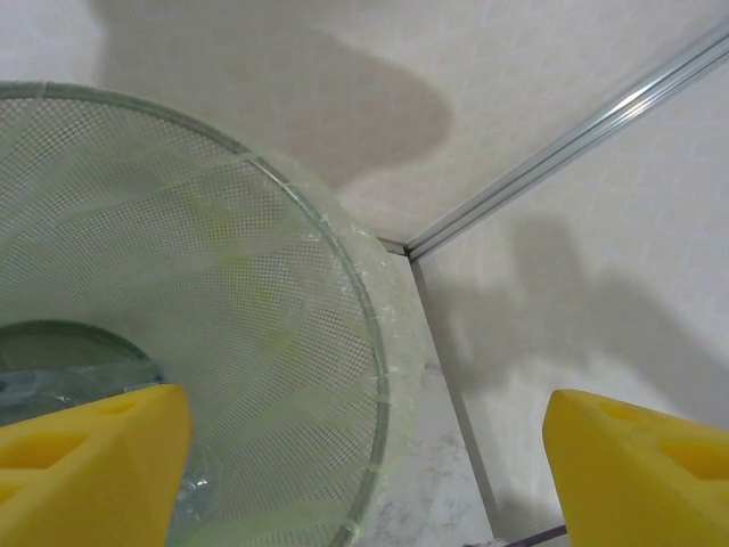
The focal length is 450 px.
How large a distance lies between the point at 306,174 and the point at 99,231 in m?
0.15

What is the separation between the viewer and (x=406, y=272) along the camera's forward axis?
86.5cm

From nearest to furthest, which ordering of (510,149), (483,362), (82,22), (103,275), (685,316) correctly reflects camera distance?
1. (103,275)
2. (82,22)
3. (685,316)
4. (510,149)
5. (483,362)

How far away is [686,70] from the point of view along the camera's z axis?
2.005 ft

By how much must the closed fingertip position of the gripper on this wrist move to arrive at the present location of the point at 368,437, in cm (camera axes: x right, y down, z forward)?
(0.2, 6.4, 15.8)

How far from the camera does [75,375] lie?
15.96 inches

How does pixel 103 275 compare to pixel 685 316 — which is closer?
pixel 103 275

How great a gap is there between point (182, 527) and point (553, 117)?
68.1cm

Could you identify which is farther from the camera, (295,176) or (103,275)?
(103,275)

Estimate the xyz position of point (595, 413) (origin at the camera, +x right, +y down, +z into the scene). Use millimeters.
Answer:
(41, 25, 78)

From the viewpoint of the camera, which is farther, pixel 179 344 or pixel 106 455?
pixel 179 344

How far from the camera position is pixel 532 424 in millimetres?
724

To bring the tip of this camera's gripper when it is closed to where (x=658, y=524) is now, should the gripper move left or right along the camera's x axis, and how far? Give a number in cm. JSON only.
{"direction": "right", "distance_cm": 3.9}

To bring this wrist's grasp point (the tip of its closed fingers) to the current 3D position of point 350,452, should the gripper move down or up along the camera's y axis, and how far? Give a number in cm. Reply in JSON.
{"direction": "down", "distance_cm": 7.3}

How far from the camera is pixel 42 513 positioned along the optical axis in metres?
0.06

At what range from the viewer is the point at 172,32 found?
412 mm

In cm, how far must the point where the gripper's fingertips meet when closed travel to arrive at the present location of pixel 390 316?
19.0

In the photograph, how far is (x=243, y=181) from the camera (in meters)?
0.29

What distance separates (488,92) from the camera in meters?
0.58

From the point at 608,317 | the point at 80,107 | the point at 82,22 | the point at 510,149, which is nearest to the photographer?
the point at 80,107

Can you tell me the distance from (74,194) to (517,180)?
680 millimetres

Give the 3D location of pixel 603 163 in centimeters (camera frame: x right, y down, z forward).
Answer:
(37.7, -16.9, 69.4)

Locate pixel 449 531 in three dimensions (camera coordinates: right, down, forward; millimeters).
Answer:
(122, 368, 626)

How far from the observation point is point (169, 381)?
44.5 centimetres

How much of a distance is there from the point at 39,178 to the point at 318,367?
19.9 cm

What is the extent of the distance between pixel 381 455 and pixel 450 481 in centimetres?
50.0

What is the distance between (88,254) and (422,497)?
0.53 metres
